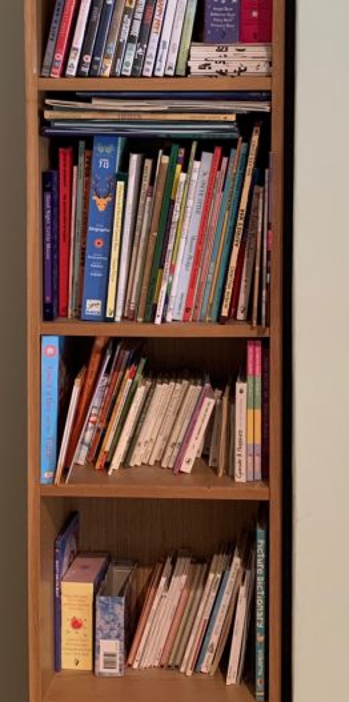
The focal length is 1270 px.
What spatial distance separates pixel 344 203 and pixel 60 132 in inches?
18.0

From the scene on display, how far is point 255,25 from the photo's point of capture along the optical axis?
193 cm

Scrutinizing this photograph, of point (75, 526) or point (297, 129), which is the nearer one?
point (297, 129)

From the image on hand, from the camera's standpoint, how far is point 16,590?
7.96ft

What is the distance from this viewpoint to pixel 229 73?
1.91 meters

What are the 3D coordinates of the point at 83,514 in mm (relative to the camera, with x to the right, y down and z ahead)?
(-166, 294, 2329)

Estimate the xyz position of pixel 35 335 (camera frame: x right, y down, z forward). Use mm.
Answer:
(-218, -26, 1981)

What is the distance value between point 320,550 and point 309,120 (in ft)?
2.11

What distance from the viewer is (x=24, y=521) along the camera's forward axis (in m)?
2.40

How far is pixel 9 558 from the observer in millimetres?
2417

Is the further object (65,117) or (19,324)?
(19,324)

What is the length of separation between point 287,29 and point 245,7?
0.74 ft

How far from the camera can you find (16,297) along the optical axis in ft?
7.67

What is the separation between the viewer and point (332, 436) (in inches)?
75.4

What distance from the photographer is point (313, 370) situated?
6.22ft

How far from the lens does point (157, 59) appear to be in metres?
1.93

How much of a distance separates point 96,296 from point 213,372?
1.18 ft

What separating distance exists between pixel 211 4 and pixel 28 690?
49.9 inches

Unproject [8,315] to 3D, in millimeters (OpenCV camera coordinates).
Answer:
(-307, -67, 2344)

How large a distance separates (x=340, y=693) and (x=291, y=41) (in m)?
1.05
